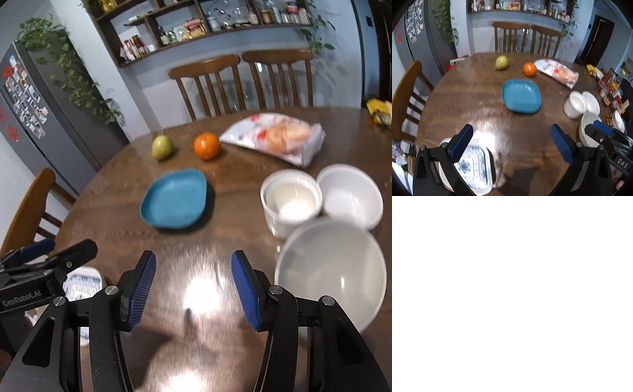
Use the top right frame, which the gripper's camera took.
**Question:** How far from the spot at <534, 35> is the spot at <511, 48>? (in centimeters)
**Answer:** 35.2 cm

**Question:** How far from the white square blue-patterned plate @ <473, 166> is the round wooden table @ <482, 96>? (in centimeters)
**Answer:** 22.7 cm

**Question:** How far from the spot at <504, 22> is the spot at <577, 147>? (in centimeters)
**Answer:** 115.8 cm

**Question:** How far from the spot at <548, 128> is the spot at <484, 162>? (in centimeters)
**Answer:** 21.0 cm

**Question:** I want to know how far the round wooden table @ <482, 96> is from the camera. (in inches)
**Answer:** 12.3 in

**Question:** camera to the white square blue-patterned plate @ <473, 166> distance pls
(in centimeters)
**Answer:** 17.3 cm

